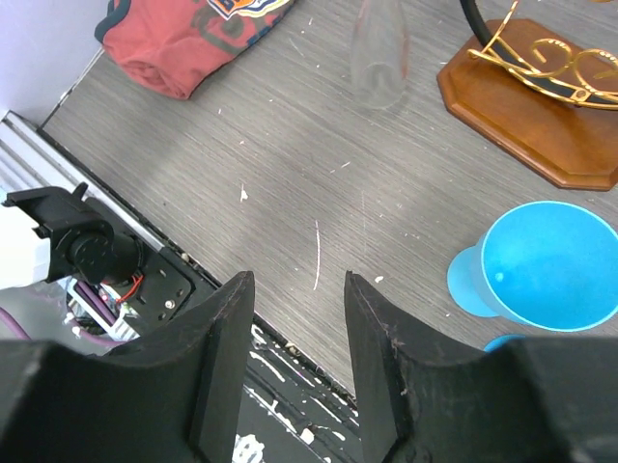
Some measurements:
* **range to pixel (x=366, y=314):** 10 cm.
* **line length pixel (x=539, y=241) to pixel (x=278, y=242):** 26 cm.
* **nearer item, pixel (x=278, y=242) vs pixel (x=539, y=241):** Pixel (x=539, y=241).
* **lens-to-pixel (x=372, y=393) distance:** 9 cm.
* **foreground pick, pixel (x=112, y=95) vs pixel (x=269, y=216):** Pixel (x=269, y=216).
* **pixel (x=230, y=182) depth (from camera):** 47 cm.
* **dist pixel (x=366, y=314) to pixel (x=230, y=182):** 40 cm.
